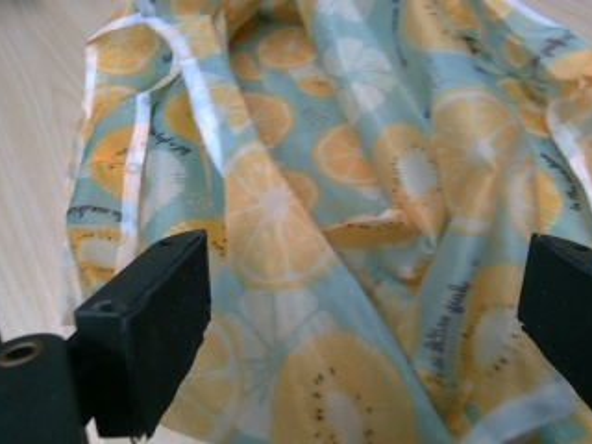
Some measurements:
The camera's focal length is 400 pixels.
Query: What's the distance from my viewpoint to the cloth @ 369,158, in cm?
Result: Somewhere near 16.7 centimeters.
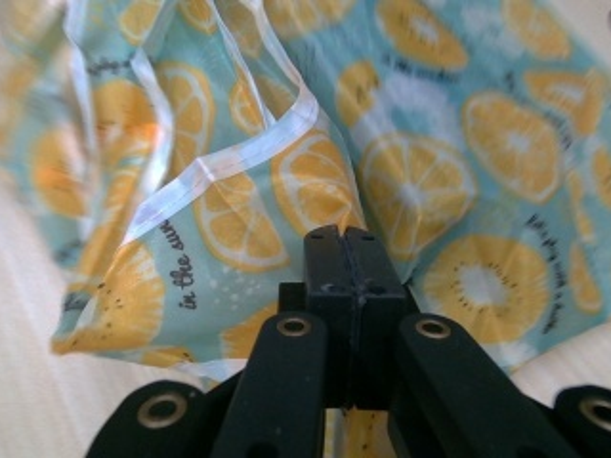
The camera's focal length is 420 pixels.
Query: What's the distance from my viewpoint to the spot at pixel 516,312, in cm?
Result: Somewhere near 18.0 centimeters.
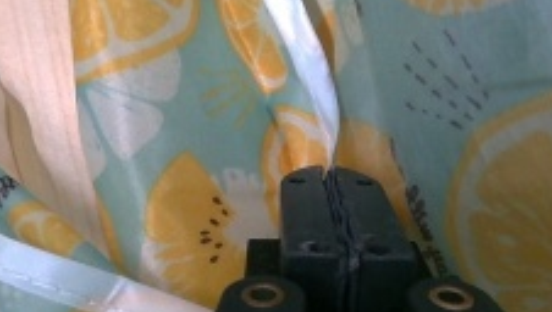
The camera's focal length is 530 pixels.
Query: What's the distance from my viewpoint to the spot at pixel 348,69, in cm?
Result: Somewhere near 14.3 centimeters.
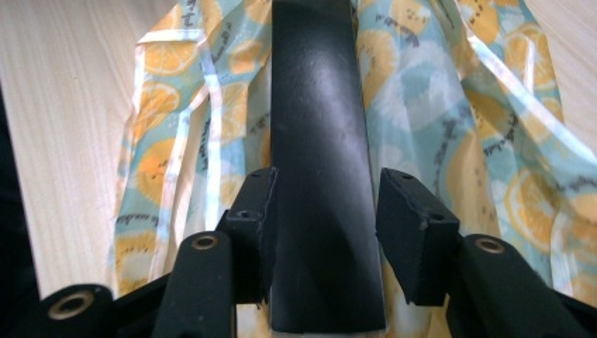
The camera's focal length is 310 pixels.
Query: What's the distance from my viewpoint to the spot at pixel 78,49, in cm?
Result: Somewhere near 24.7 centimeters.
